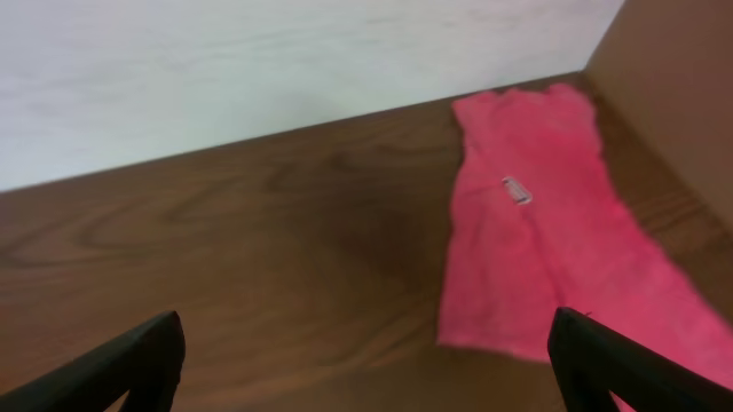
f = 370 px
By how much should the gripper move forward to bring its tips level with the cloth at column 548, row 252?
(1) 31.7 centimetres
(2) 55.7 centimetres
(3) 97.9 centimetres
(4) 18.0 centimetres
=> 1
How far to the side of the end effector does the cloth at column 548, row 252 lie?
(1) left: 22.4 centimetres
(2) right: 22.4 centimetres
=> 2
